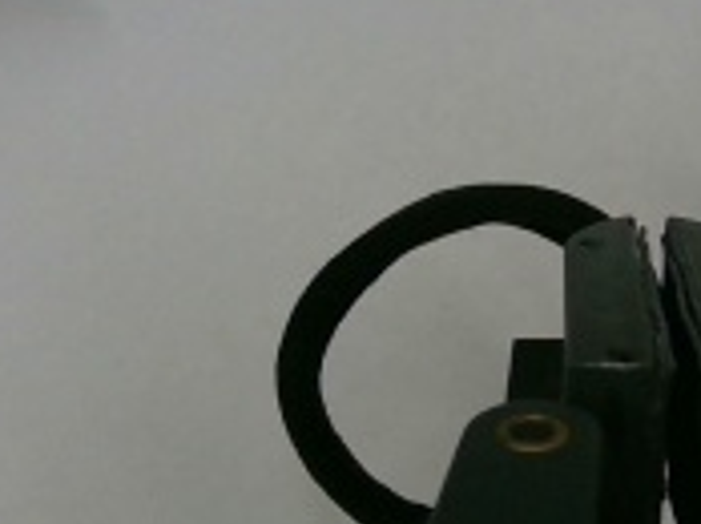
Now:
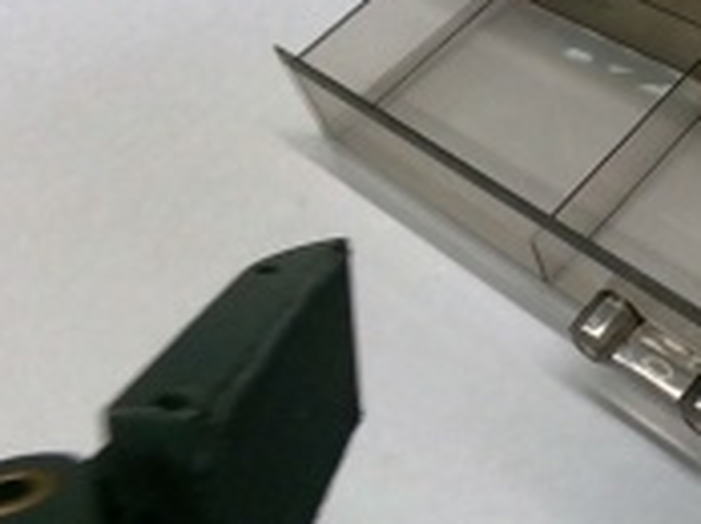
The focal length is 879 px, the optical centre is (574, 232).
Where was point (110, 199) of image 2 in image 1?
hidden
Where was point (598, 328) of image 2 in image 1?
out of view
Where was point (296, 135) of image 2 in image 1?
out of view
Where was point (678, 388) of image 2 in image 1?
out of view
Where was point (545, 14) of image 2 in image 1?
out of view
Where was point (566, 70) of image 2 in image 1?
out of view
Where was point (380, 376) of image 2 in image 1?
out of view
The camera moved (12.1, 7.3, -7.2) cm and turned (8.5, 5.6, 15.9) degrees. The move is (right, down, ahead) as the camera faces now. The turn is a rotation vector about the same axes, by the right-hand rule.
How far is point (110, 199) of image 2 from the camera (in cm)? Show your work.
Match in image 1: hidden, so can't triangulate
Depth ≈ 22.0 cm
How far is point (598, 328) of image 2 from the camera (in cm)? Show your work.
Match in image 1: out of view, so can't triangulate
Depth ≈ 16.0 cm
